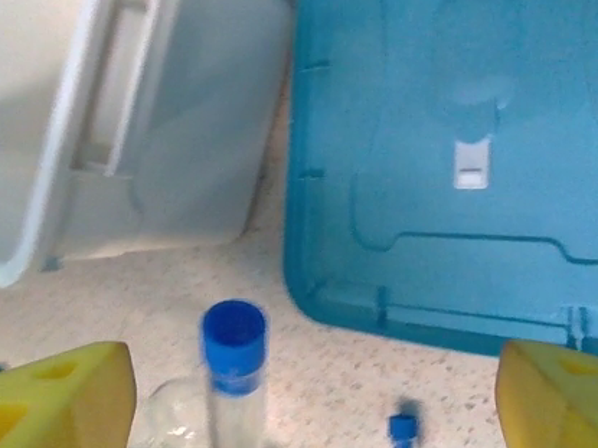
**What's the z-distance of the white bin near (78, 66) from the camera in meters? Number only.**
0.262

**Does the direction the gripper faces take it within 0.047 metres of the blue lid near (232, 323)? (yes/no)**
Yes.

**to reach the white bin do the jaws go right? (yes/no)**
No.

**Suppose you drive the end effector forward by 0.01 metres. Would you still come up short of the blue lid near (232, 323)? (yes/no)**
Yes.

